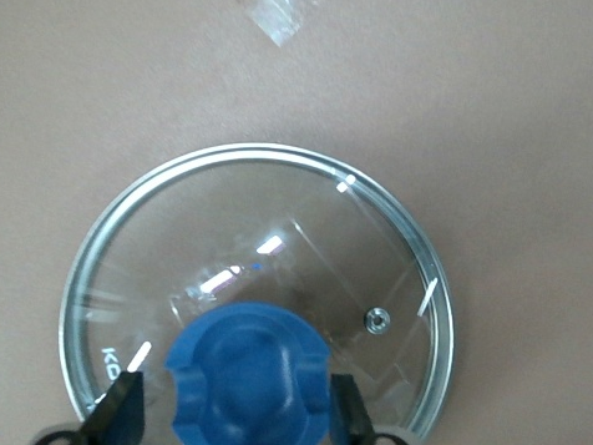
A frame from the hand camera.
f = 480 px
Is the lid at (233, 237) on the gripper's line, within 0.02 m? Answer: nope
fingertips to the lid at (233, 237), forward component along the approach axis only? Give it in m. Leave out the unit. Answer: 0.048
